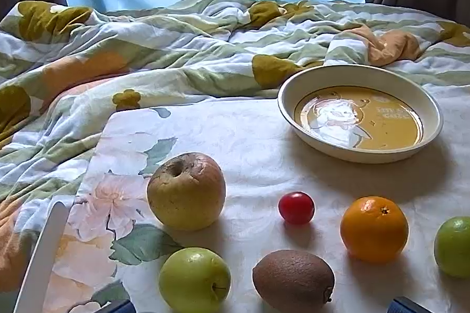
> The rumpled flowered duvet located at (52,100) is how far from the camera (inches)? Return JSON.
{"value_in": 34.2}
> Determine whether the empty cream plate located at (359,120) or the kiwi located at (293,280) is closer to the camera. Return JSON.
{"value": "kiwi"}
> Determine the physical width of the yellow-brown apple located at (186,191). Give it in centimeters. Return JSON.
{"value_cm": 6.9}
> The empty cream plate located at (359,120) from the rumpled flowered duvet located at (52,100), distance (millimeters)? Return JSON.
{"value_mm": 797}
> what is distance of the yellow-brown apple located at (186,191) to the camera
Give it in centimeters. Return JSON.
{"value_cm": 31.5}
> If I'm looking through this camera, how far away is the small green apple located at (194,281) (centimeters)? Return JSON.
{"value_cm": 27.1}
